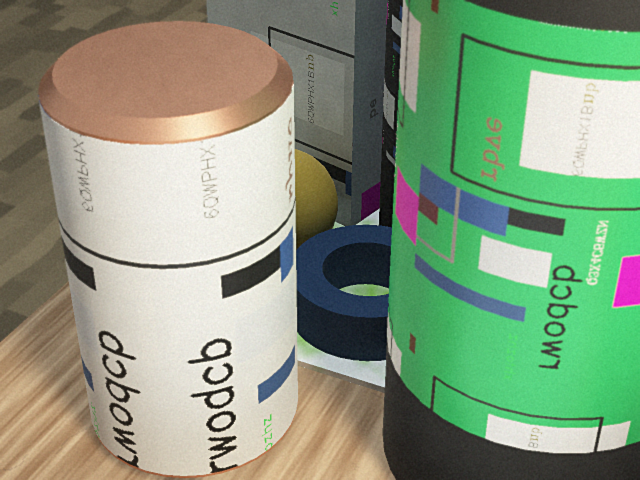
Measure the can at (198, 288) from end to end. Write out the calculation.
Physical size ≈ 13.2 cm
Edges: (155, 22), (228, 470)
Apparent size = √((228 - 155)² + (470 - 22)²) = 454 px
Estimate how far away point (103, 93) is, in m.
0.264
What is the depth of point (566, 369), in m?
0.257
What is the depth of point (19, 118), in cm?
205.3
